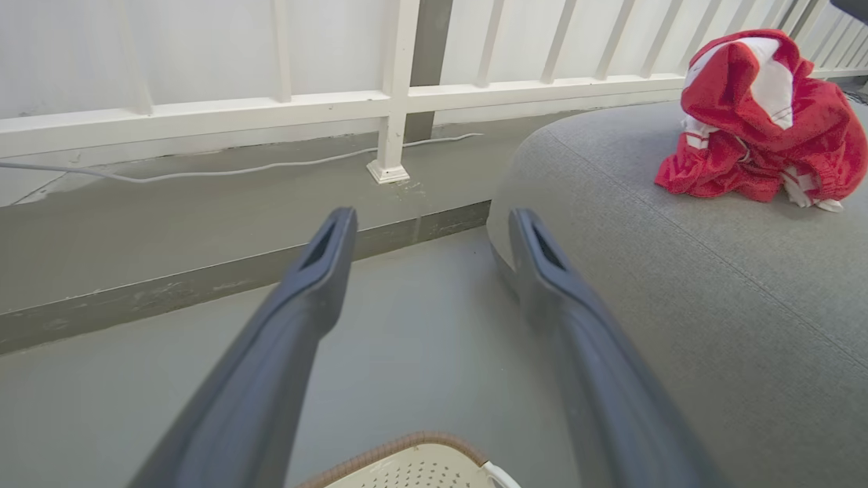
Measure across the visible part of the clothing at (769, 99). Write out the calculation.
True size ~ 17.4 cm
Endpoints: (758, 200), (777, 30)
Size in pixels = sqrt((777 - 758)**2 + (200 - 30)**2) = 171 px
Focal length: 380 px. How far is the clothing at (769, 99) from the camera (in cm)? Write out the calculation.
Distance = focal length * true size / size in pixels = 380 * 17.4 / 171 = 38.7 cm
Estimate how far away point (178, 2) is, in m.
0.677
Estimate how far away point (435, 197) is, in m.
0.787
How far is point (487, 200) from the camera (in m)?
0.802
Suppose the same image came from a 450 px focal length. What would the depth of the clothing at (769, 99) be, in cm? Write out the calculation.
Distance = focal length * true size / size in pixels = 450 * 17.4 / 171 = 45.8 cm
